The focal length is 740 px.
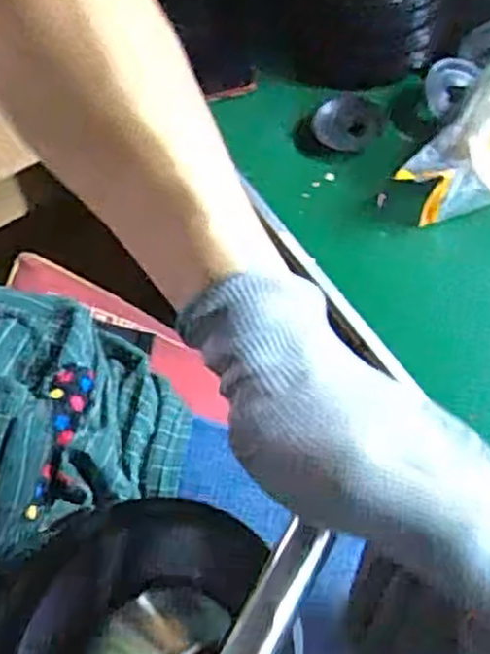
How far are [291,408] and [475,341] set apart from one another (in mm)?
342

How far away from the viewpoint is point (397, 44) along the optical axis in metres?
0.62

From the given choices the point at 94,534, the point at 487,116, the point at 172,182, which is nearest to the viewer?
the point at 172,182

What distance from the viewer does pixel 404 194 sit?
1.922ft

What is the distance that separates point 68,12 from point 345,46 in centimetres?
43.5

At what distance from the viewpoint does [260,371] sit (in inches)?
9.57

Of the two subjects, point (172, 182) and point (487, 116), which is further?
point (487, 116)

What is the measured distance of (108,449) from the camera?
0.42 meters

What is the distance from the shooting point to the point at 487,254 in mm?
557

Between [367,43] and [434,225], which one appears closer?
[434,225]

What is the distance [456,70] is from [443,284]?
0.651 ft

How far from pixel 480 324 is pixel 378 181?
146 millimetres

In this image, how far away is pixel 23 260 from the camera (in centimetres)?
63.7

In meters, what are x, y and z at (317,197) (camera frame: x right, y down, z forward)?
(0.060, -0.107, 0.603)

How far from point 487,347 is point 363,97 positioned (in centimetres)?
25.1

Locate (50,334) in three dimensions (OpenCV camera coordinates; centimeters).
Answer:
(-11.5, 0.4, 45.3)

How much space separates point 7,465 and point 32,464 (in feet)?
0.07

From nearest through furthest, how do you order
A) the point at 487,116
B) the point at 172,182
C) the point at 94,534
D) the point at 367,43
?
1. the point at 172,182
2. the point at 94,534
3. the point at 487,116
4. the point at 367,43

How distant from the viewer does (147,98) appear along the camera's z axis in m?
0.26

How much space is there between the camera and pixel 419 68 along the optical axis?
647 millimetres

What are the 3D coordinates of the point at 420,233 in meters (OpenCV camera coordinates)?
(0.140, -0.075, 0.576)

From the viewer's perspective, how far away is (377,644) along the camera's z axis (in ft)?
0.90
